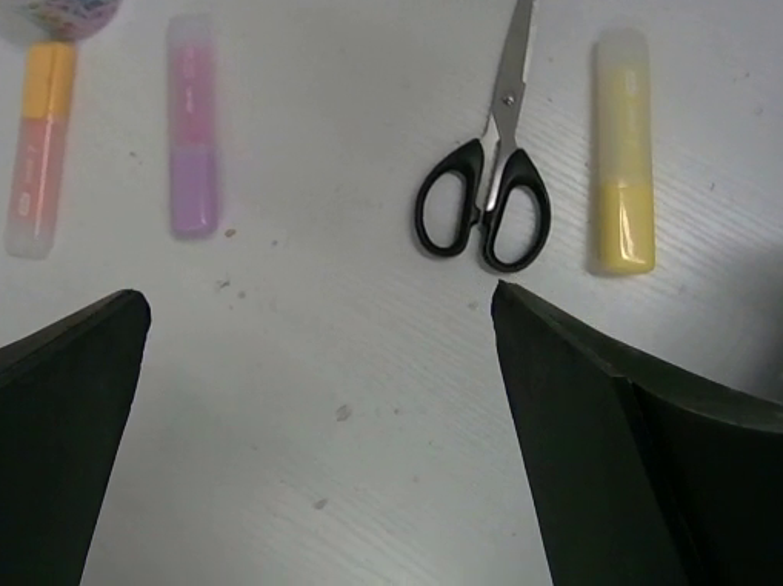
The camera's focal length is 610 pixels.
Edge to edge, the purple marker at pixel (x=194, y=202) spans 23 mm.
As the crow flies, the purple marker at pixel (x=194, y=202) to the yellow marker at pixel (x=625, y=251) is 208 mm.
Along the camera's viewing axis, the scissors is 298 mm out.
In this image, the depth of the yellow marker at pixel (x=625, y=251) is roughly 278 mm.
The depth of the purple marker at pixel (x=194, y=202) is 307 mm.
